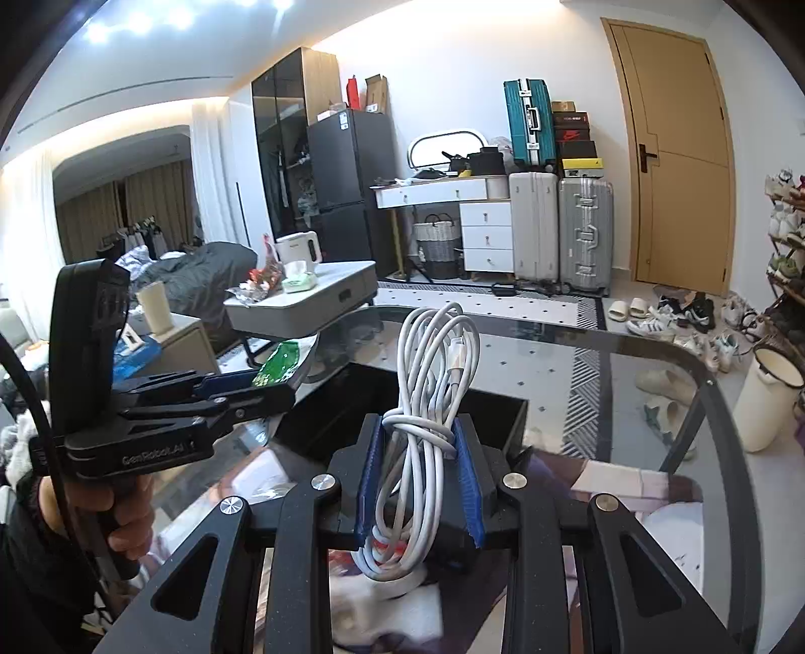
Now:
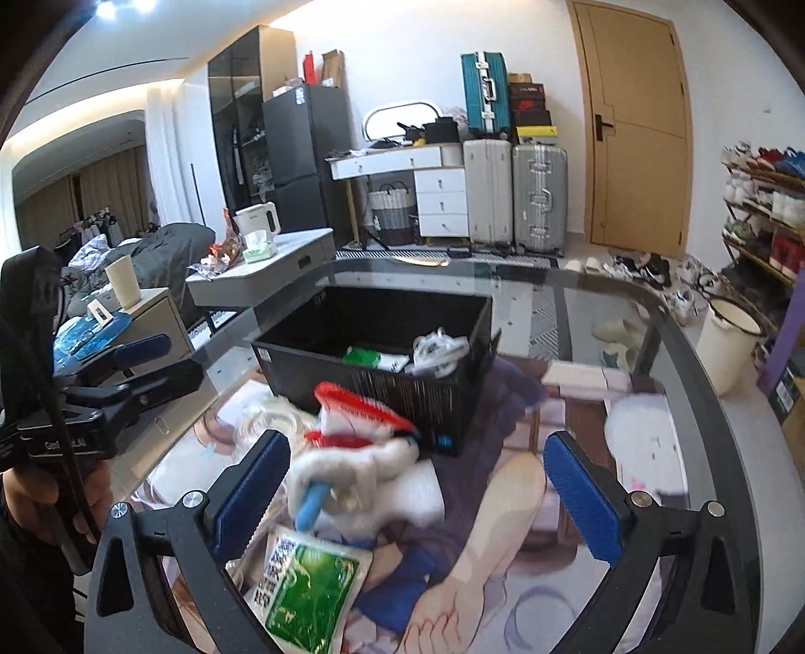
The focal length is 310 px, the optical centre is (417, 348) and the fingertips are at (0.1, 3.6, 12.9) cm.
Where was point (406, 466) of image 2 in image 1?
[411, 589]
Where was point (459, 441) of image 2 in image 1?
[471, 563]
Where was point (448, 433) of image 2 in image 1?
[460, 561]
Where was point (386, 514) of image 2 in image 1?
[384, 630]
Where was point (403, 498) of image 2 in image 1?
[403, 620]
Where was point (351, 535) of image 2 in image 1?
[349, 641]
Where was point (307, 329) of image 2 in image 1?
[324, 414]
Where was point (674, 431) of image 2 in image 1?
[702, 548]
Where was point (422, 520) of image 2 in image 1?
[419, 640]
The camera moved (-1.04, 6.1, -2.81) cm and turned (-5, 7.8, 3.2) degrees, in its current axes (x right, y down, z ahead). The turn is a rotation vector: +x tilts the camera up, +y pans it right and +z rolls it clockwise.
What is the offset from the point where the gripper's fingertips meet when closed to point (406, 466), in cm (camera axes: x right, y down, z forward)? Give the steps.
Match in image 1: (411, 589)
Lens distortion: too large to triangulate
Depth ≈ 18.4 cm
Right of the camera ≈ -0.7 cm
Down from the camera ≈ 7.3 cm
From the fingertips = (right, down, depth) − fingertips = (-0.7, 7.3, 18.4) − (0.1, 3.6, 12.9) = (-0.8, 3.7, 5.5) cm
Would the fingertips close on that exact spot? no
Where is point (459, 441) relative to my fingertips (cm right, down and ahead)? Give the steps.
Match in image 1: (471, 563)
Lens distortion: too large to triangulate
Depth ≈ 21.1 cm
Right of the camera ≈ 3.0 cm
Down from the camera ≈ 6.6 cm
From the fingertips = (right, down, depth) − fingertips = (3.0, 6.6, 21.1) − (0.1, 3.6, 12.9) = (2.9, 3.0, 8.2) cm
Would the fingertips close on that exact spot? no
